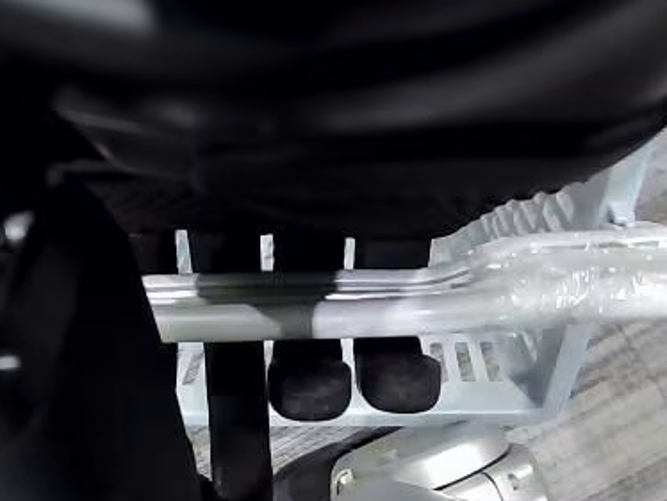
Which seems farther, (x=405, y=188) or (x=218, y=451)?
(x=218, y=451)

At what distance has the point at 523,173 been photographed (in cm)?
6.6

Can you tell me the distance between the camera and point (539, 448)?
1.946ft

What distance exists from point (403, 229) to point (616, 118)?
0.031m

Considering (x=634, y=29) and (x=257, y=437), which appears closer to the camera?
(x=634, y=29)

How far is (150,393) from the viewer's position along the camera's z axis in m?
0.062

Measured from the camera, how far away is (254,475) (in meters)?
0.116

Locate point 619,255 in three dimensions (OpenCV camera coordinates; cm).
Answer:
(5.7, 0.1, 11.0)

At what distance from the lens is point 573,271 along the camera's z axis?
10.7cm

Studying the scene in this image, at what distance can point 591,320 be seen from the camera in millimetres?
109

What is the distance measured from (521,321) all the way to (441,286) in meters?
0.017

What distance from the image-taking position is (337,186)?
0.211 ft

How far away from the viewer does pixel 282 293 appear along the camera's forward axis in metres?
0.101

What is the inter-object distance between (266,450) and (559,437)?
57.0cm

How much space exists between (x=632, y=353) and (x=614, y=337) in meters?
0.025

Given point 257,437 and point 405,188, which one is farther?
point 257,437

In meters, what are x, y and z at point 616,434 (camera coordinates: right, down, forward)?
(0.316, 0.205, 0.585)
